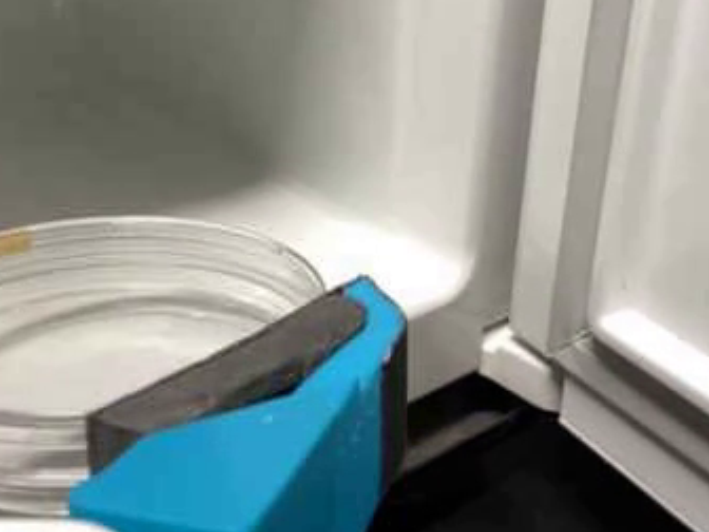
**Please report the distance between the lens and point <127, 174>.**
It's roughly 35.1 cm from the lens.

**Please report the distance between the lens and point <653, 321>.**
It's roughly 23.1 cm from the lens.

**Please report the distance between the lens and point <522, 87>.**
It's roughly 25.1 cm from the lens.

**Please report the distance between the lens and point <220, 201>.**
It's roughly 33.1 cm from the lens.

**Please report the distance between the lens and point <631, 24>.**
It's roughly 21.0 cm from the lens.

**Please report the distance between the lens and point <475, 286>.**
It's roughly 28.1 cm from the lens.

